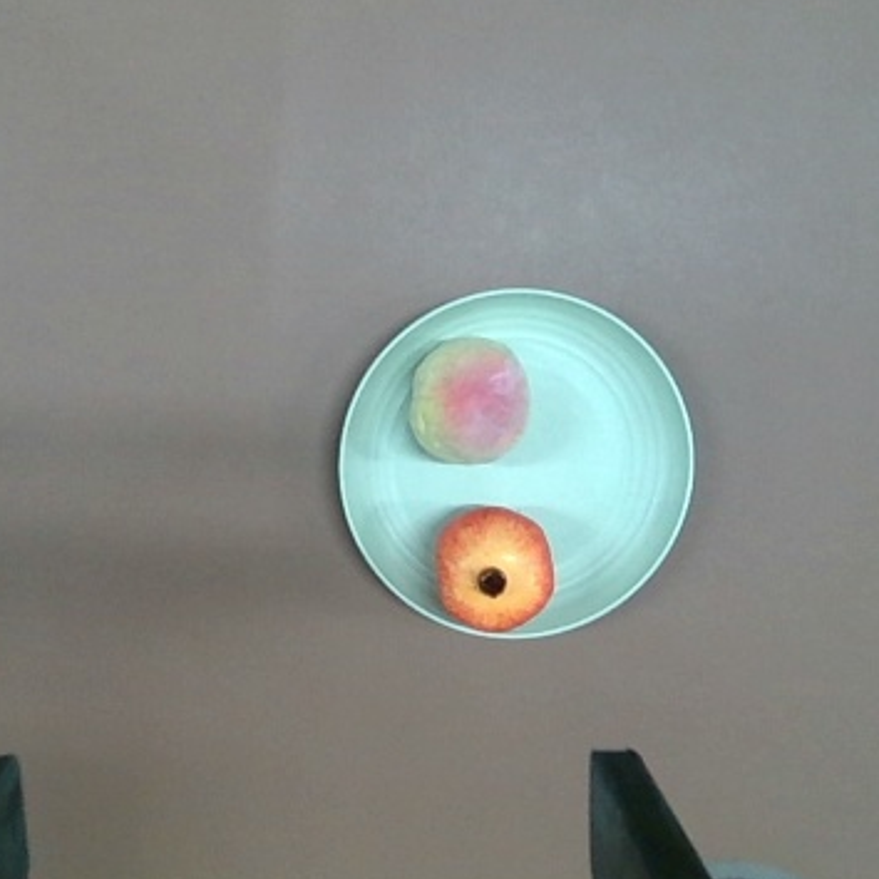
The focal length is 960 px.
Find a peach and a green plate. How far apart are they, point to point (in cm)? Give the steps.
Peach: at (468, 393), depth: about 55.5 cm
Green plate: at (599, 468), depth: about 62.4 cm
Offset in the image plane: about 10.3 cm
Depth offset = 62.4 - 55.5 = 6.9 cm
Distance = sqrt(offset in the image plane^2 + depth offset^2) = sqrt(10.3^2 + 6.9^2) = 12.4 cm
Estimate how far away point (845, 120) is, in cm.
59.7
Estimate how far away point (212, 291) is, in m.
0.620
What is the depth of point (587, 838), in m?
0.660
